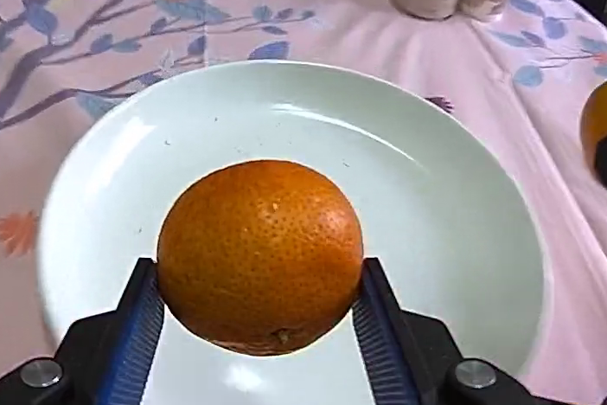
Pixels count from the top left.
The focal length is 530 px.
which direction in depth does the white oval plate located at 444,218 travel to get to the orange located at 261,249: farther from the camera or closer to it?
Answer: closer
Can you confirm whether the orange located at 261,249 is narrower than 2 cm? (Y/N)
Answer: N
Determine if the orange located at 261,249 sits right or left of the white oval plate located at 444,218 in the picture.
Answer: left
